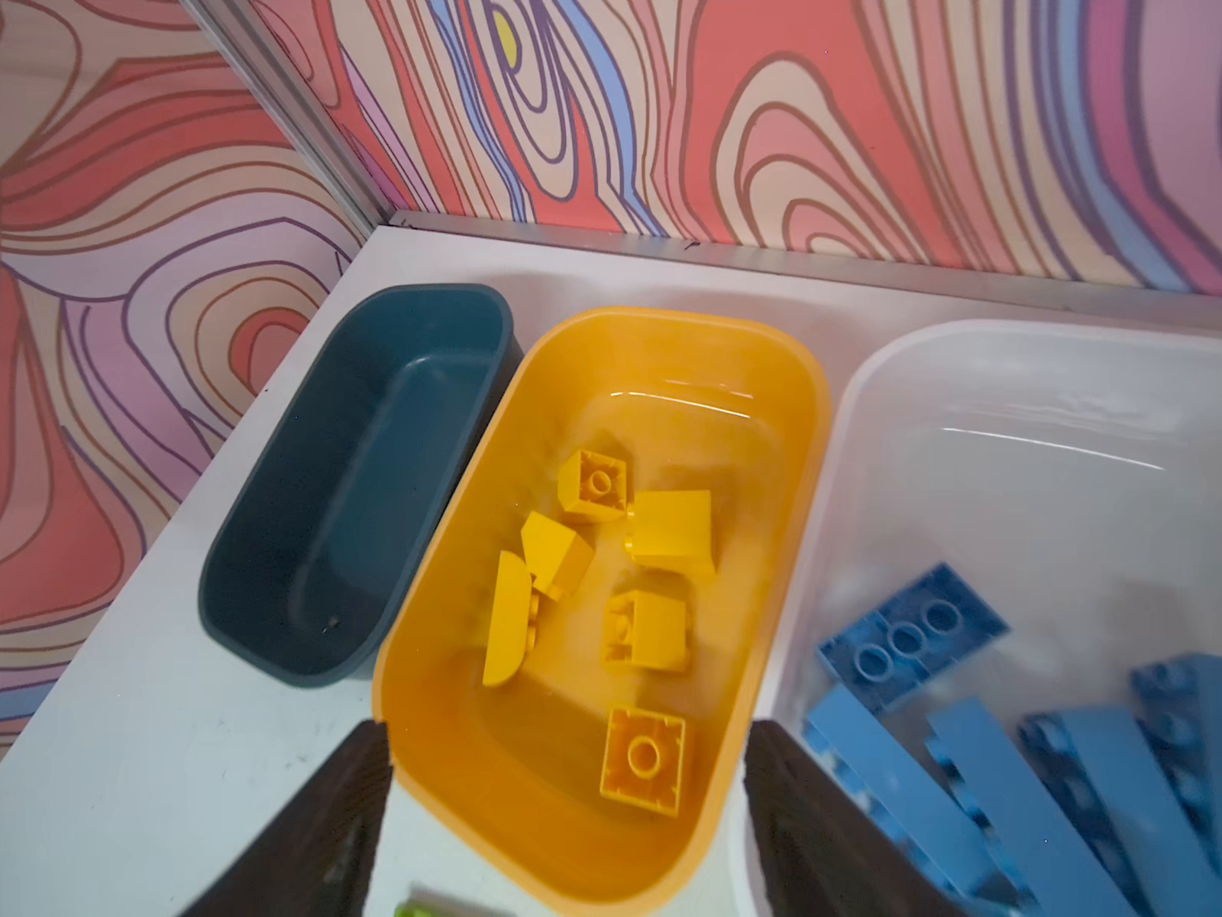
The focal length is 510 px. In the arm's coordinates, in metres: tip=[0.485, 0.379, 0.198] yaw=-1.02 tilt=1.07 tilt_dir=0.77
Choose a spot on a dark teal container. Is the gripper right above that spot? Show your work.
Dark teal container: pixel (325, 533)
Going straight down, the gripper lands at: (679, 773)
Offset right in the image ≈ -0.249 m
Offset up in the image ≈ 0.152 m
Image right, in the arm's axes = (cos(yaw), sin(yaw)) = (cos(-1.02), sin(-1.02)) = (0.523, -0.852)
Image up, in the arm's axes = (-sin(yaw), cos(yaw)) = (0.852, 0.523)
Move = offset right × image right + offset up × image up = -0.249 × (0.523, -0.852) + 0.152 × (0.852, 0.523) = (-0.001, 0.292) m
Target = tip + move = (0.485, 0.379) + (-0.001, 0.292) = (0.484, 0.671) m
Length of the move = √((-0.001)² + 0.292²) = 0.292 m
Lined up (within 0.02 m)? 0.292 ≥ 0.02, so no
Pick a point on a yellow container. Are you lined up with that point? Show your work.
Yellow container: pixel (697, 396)
Going straight down, the gripper lands at: (679, 773)
Offset right in the image ≈ 0.031 m
Offset up in the image ≈ 0.185 m
Image right, in the arm's axes = (cos(yaw), sin(yaw)) = (cos(-1.02), sin(-1.02)) = (0.523, -0.852)
Image up, in the arm's axes = (-sin(yaw), cos(yaw)) = (0.852, 0.523)
Move = offset right × image right + offset up × image up = 0.031 × (0.523, -0.852) + 0.185 × (0.852, 0.523) = (0.174, 0.070) m
Target = tip + move = (0.485, 0.379) + (0.174, 0.070) = (0.659, 0.449) m
Length of the move = √(0.174² + 0.070²) = 0.188 m
Lined up (within 0.02 m)? 0.188 ≥ 0.02, so no
